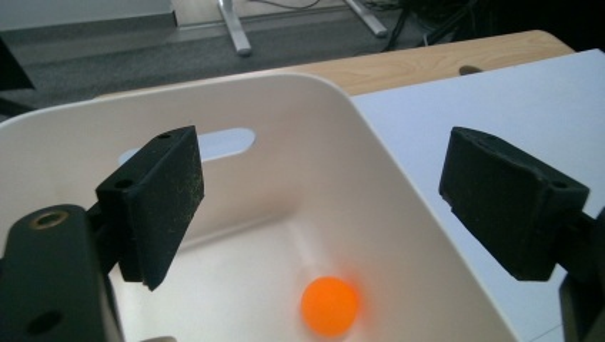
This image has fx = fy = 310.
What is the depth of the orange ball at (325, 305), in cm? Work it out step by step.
Physical size ≈ 4.5 cm
Edge pixels: (301, 297), (359, 316)
Size in the image = sqrt((359 - 301)^2 + (316 - 297)^2) = 61 px
Depth = focal length * physical size / size in the image = 310 * 4.5 / 61 = 22.9 cm
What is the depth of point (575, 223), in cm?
7.0
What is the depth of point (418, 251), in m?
0.15
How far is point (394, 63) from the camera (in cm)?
49.1
